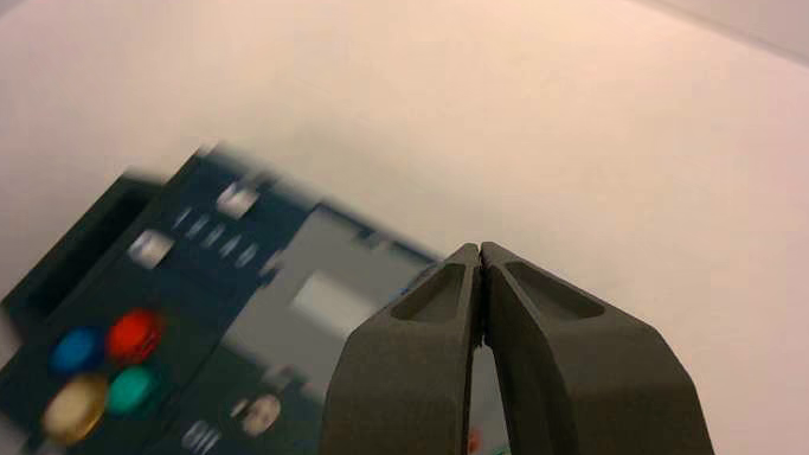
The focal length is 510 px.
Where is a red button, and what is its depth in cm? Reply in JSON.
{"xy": [134, 335], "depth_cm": 31.1}
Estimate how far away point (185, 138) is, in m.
0.499
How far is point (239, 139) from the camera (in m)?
0.497
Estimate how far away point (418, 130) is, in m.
0.492
